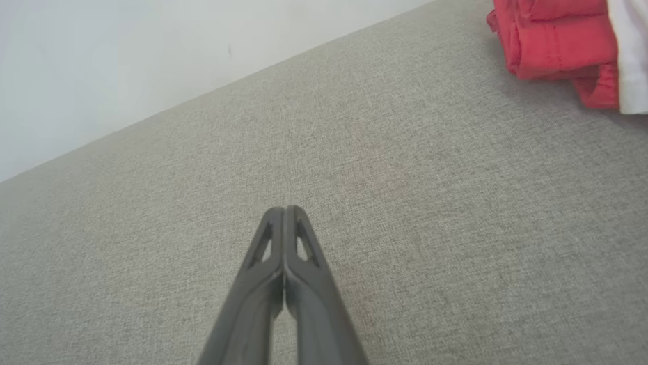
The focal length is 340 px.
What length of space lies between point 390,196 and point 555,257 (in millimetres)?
77

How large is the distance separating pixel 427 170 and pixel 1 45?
2.299 ft

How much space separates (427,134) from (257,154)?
0.12m

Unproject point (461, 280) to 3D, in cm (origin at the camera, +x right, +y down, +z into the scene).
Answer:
(5.8, 4.1, 14.6)

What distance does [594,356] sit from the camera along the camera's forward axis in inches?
4.59

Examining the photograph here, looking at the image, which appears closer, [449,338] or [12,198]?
[449,338]

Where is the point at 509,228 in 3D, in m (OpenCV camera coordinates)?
(0.082, 0.021, 0.156)

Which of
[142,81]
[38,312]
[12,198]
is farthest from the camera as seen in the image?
[142,81]

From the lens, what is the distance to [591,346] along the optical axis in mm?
119

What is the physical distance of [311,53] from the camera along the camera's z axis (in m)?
0.40

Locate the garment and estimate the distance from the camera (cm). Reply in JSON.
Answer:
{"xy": [623, 22], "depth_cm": 16.6}

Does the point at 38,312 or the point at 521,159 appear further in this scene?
the point at 38,312

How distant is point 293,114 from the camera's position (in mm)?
280

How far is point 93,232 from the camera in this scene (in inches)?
9.88

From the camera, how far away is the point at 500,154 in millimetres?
185

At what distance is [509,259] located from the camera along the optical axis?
0.480 feet

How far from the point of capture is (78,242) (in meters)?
0.25

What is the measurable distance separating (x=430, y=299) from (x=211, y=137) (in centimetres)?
23.4
